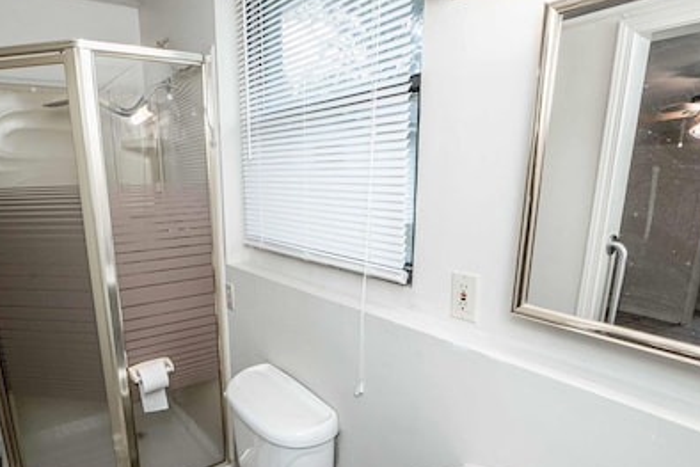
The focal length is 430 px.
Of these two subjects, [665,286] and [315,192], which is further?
[315,192]

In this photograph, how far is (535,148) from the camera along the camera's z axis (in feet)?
2.83

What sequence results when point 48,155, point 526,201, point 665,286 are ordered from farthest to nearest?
point 48,155, point 526,201, point 665,286

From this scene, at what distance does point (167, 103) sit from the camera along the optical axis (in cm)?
166

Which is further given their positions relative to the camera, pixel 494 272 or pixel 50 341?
pixel 50 341

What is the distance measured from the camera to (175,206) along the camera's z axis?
1636 millimetres

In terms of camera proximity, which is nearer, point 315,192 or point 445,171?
point 445,171

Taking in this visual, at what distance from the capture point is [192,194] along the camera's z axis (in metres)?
1.68

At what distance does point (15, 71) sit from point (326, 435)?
170 cm

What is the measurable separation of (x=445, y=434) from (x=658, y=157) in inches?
27.4

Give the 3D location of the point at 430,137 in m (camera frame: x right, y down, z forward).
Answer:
(0.17, -0.21, 1.04)

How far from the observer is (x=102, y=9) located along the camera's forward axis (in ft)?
7.23

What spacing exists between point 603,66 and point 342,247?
0.73 meters

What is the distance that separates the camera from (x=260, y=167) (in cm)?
161

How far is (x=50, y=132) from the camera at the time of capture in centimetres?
150

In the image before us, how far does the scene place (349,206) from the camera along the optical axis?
1258mm

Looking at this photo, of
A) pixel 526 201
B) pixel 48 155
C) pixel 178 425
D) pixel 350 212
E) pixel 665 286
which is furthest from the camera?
pixel 178 425

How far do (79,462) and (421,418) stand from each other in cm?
163

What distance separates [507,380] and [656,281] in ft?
1.03

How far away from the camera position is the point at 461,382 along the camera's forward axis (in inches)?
38.1

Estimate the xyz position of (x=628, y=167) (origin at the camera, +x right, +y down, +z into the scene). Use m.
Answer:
(0.45, -0.10, 0.78)

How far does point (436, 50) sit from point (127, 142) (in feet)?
3.79

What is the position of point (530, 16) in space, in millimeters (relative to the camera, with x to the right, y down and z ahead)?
(321, -392, 883)
